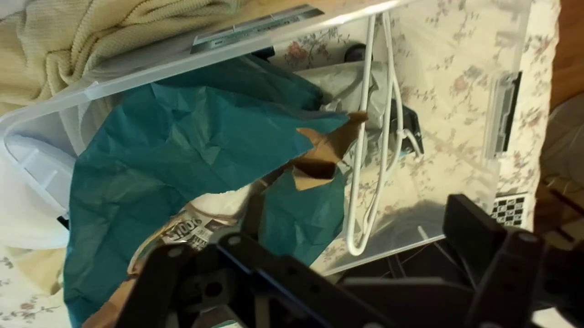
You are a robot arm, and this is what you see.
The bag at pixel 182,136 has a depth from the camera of 34 centimetres.
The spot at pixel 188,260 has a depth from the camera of 10 centimetres.
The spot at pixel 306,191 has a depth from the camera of 37 centimetres.
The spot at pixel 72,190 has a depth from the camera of 37 centimetres.
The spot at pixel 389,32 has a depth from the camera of 56 centimetres.
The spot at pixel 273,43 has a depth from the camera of 31 centimetres.
